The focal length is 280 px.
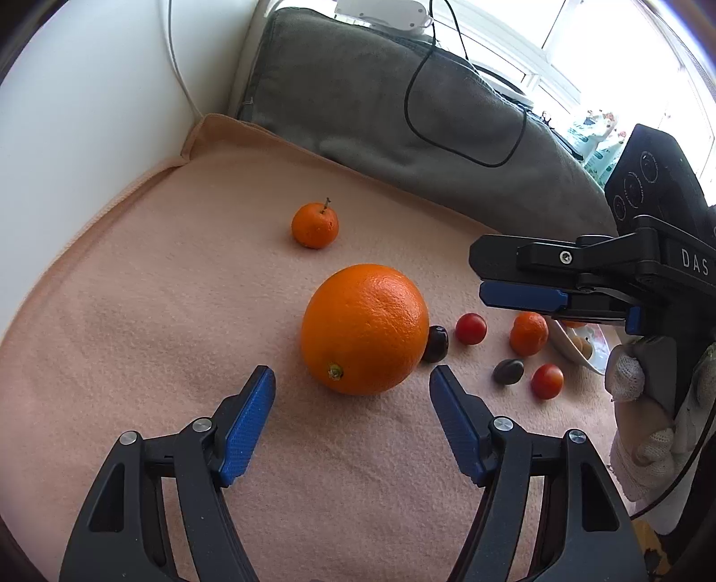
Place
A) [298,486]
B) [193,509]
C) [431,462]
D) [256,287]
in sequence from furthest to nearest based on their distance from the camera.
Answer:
1. [256,287]
2. [431,462]
3. [298,486]
4. [193,509]

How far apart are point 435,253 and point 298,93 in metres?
0.25

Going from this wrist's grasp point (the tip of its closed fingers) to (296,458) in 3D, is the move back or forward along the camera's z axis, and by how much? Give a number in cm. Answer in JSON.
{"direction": "back", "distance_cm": 2.3}

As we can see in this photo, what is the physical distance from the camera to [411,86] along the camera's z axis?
0.727 ft

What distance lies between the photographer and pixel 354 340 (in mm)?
111

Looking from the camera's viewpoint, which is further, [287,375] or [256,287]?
[256,287]

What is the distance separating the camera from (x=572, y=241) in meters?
0.35

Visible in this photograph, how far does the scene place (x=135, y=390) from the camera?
9.4cm

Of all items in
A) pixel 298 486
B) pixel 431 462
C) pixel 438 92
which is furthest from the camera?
pixel 438 92

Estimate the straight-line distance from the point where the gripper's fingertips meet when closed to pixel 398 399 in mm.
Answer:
40

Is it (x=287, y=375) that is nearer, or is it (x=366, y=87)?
(x=287, y=375)

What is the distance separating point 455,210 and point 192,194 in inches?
12.23

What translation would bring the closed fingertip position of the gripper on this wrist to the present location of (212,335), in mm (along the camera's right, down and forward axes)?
(-75, -15, 2)

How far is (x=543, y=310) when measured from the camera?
8.7 cm

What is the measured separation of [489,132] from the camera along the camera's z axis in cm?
26.1

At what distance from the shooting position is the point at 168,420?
0.09m

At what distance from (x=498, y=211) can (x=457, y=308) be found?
189 mm

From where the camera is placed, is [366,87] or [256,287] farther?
[366,87]

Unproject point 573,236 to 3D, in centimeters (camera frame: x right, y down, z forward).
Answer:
(36.9, -10.2, 34.4)

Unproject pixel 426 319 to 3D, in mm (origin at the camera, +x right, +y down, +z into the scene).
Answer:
(36, 11, 132)

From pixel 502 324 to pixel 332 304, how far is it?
198 millimetres

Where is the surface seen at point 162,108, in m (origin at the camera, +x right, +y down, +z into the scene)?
(-0.170, -0.168, 0.156)

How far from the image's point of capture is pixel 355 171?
1.028 feet

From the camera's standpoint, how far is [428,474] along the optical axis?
0.400 ft

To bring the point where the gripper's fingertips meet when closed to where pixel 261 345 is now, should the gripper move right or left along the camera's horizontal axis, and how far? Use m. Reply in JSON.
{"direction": "left", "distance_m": 0.049}

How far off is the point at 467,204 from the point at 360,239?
0.18 m

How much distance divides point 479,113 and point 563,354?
296mm
